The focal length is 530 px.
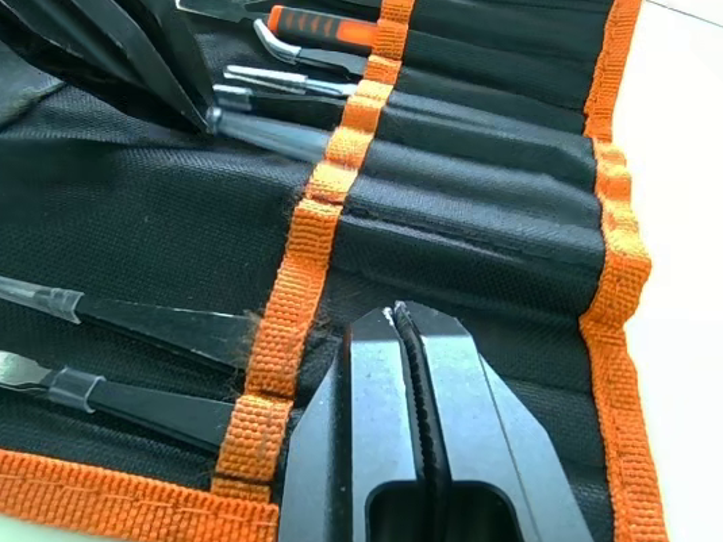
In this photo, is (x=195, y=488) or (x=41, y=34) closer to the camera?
(x=195, y=488)

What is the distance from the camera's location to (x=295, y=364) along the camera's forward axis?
0.10 metres

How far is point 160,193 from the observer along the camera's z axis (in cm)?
12.4

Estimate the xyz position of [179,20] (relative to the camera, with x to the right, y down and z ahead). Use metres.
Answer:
(-0.044, -0.060, 0.126)

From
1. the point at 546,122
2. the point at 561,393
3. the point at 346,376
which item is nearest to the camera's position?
the point at 346,376

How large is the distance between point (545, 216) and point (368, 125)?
0.05 meters

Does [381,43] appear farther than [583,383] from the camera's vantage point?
Yes

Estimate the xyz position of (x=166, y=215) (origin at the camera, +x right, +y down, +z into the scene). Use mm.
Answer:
(-45, -13, 122)

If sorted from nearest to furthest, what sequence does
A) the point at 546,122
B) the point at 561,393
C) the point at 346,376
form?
the point at 346,376 < the point at 561,393 < the point at 546,122

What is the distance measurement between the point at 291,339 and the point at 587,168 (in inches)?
3.51

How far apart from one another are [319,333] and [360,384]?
39 millimetres

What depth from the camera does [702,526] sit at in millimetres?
93

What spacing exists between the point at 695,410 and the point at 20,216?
0.15m

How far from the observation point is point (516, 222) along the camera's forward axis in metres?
0.12

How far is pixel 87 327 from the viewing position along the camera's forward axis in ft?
0.35

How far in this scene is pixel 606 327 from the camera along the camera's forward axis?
0.12 metres

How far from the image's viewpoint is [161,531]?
0.280 feet

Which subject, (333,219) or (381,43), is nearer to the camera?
(333,219)

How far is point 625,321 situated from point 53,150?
0.464 ft

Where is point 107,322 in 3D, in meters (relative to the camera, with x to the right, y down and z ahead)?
(-0.051, 0.010, 0.104)

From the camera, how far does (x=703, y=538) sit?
0.300 ft

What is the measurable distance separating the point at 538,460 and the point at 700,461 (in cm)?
5.8

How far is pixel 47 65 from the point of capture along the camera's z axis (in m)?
0.12
